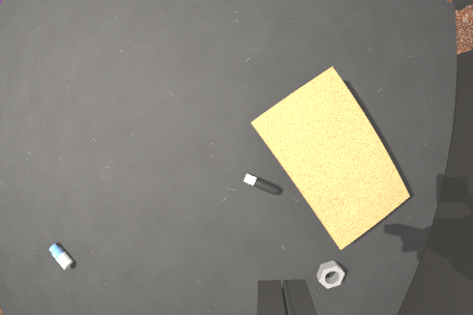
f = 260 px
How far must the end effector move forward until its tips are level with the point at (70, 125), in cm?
26.0 cm

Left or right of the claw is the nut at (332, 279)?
right

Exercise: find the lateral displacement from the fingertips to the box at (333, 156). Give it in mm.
right: 82 mm

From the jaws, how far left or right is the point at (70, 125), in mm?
left: 337 mm

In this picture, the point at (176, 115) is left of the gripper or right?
left

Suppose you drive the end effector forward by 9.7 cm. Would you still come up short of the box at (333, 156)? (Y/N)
Y

